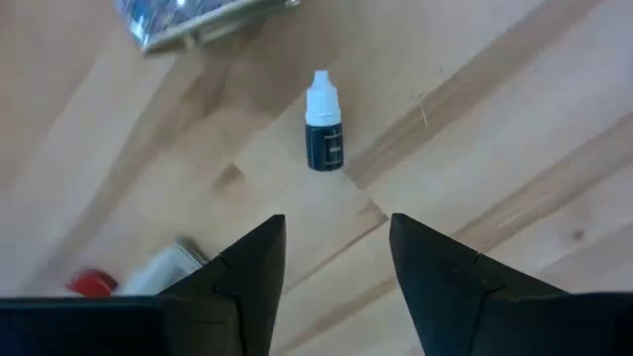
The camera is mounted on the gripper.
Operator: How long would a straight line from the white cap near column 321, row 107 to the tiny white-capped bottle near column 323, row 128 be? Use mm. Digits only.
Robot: 10
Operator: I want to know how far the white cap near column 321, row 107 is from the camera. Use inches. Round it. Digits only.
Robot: 6
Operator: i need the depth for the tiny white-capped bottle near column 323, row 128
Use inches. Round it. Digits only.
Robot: 6
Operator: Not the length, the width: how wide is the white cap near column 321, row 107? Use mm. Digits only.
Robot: 15
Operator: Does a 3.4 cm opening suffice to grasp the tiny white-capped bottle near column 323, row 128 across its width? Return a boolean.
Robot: True
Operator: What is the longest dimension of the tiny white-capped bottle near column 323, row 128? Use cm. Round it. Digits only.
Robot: 5
